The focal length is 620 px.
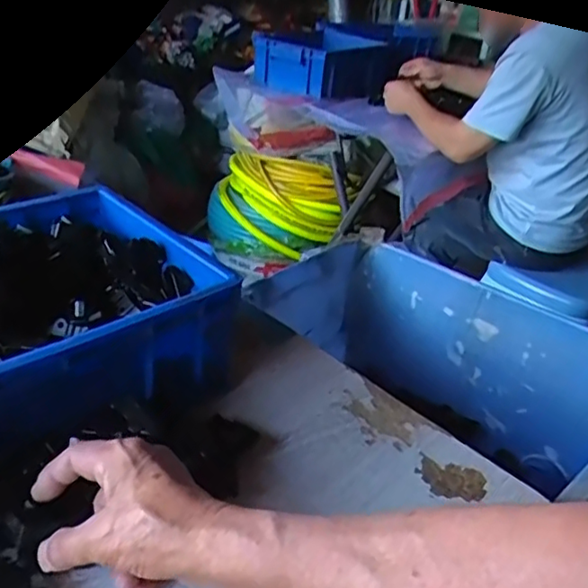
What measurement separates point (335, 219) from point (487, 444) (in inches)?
39.01

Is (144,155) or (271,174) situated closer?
(271,174)

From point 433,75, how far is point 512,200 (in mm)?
356

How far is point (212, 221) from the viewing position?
207.7 cm

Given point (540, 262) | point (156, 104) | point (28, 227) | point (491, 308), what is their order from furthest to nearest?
1. point (156, 104)
2. point (540, 262)
3. point (491, 308)
4. point (28, 227)

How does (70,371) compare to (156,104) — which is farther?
(156,104)

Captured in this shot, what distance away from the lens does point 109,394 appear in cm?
48.4

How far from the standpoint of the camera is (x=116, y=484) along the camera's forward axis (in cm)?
38.4

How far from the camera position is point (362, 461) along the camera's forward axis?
1.805 feet

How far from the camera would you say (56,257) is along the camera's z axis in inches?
23.52

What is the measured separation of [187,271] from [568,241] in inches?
41.65

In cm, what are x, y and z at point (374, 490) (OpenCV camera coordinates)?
(6.8, 16.6, 52.5)

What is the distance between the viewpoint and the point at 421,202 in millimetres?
1394

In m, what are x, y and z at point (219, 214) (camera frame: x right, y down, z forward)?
(-0.241, -0.259, 2.021)

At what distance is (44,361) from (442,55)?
1.891 meters

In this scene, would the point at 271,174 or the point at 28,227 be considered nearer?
the point at 28,227

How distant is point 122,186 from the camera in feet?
7.598

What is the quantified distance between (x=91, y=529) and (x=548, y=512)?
25.9 cm

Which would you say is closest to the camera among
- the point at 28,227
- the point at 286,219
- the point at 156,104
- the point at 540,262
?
the point at 28,227

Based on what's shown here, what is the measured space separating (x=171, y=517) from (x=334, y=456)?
22.0cm

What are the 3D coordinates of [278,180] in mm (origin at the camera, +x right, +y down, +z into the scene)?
(-49, -356, 1943)

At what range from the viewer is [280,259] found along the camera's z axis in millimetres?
2011

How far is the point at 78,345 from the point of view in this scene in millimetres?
456
